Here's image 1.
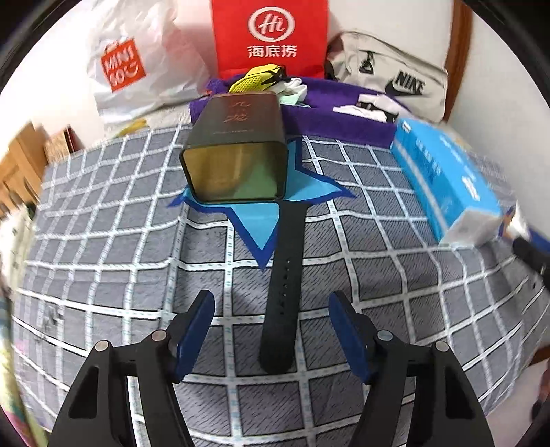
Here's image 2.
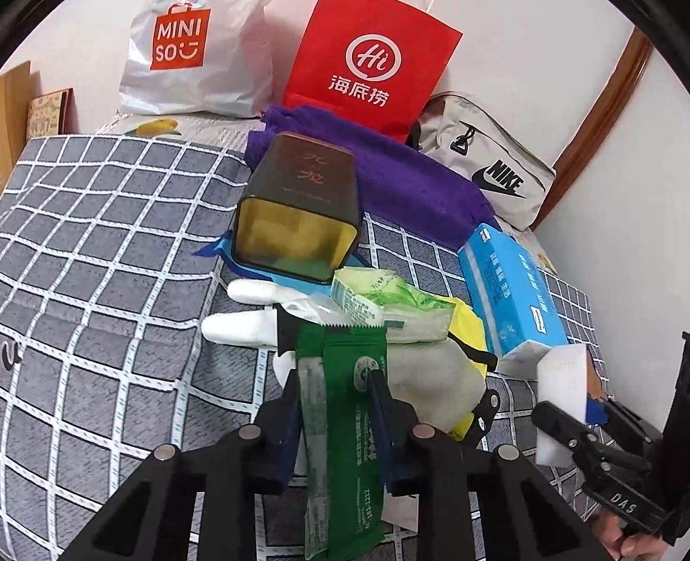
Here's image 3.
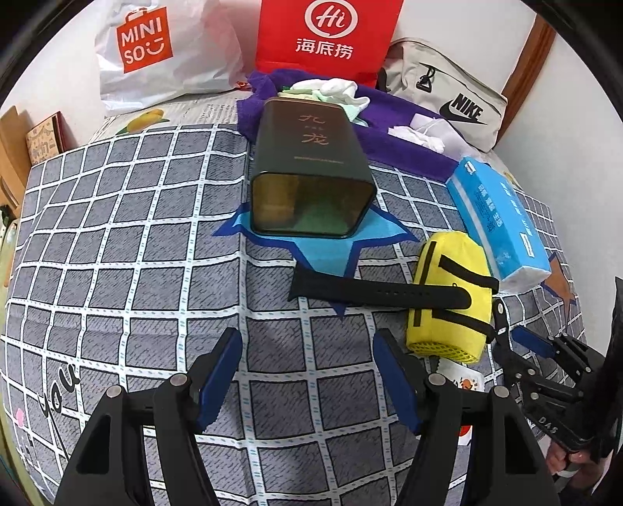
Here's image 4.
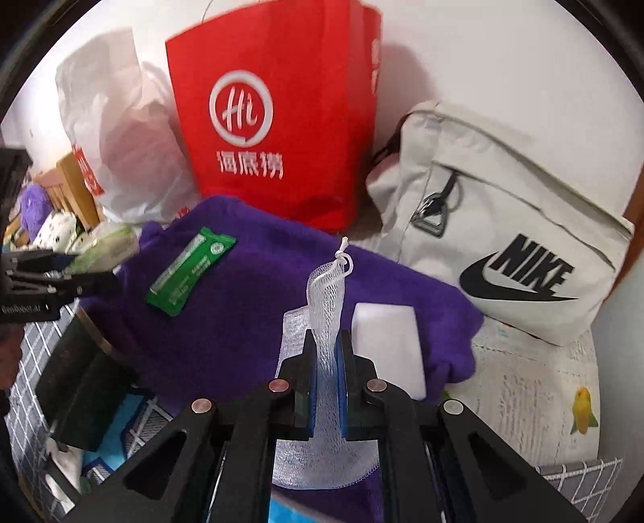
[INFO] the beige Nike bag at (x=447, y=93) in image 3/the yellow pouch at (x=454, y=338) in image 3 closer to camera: yellow pouch
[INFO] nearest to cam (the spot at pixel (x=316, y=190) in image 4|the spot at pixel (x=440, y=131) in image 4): spot at pixel (x=440, y=131) in image 4
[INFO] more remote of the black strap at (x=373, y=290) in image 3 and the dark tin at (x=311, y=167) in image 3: black strap
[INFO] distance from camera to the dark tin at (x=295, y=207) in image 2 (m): 0.165
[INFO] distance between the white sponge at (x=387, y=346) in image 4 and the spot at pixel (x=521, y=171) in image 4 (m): 0.190
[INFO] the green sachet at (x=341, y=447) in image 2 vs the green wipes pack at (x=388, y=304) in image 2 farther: green wipes pack
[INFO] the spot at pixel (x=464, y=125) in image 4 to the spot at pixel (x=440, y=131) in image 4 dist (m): 0.025
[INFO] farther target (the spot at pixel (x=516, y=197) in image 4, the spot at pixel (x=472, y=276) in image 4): spot at pixel (x=472, y=276) in image 4
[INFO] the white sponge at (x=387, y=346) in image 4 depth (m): 0.167
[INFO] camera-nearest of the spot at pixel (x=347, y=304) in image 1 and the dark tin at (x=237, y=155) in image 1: spot at pixel (x=347, y=304) in image 1
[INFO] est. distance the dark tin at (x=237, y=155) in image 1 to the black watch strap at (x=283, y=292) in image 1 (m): 0.100
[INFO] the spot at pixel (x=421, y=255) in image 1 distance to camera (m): 0.149
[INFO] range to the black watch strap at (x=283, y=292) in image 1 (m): 0.135
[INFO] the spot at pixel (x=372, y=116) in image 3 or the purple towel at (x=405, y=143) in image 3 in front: purple towel at (x=405, y=143) in image 3
